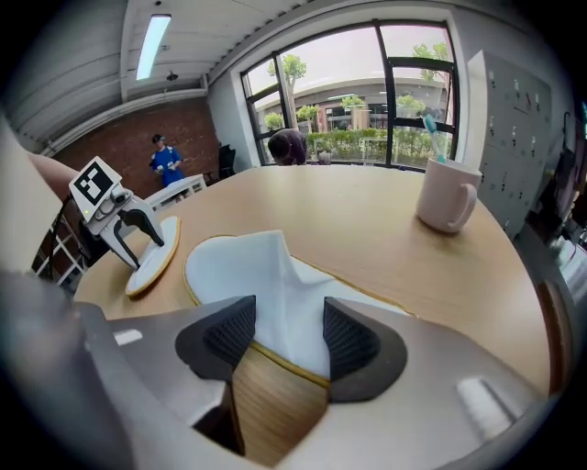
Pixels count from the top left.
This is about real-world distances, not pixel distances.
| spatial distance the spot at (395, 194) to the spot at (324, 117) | 2341 mm |
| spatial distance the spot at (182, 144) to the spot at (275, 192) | 3514 mm |
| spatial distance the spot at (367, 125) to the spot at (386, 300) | 2347 mm |
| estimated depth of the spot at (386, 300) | 93 mm |
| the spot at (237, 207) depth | 308 mm |
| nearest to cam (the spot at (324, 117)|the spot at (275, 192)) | the spot at (275, 192) |
